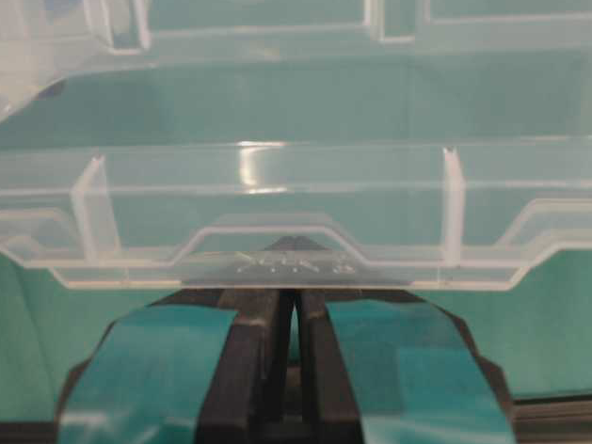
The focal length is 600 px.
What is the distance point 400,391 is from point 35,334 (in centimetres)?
37.3

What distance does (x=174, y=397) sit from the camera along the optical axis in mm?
69

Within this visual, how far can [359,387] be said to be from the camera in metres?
0.072

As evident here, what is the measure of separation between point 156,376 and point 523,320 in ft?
1.146

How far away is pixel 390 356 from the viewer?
7.7 centimetres

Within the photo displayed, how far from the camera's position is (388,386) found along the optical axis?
0.071 metres

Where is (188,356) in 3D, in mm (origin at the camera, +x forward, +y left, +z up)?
(76, 14, -17)

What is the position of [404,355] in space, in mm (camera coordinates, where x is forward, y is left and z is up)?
(78, -14, -17)

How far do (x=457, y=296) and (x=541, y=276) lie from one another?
52 millimetres

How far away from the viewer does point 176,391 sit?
0.228 feet

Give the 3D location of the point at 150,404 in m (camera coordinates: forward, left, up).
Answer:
(0.067, 0.016, -0.021)

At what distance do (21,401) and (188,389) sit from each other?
15.66 inches

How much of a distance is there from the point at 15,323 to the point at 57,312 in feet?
0.099

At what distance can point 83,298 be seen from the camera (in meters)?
0.380

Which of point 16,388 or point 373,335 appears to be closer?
point 373,335

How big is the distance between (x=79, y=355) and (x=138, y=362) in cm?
35.3

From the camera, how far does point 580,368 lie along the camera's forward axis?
39.1 cm

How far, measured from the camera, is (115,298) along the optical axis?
0.379m

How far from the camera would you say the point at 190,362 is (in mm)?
75
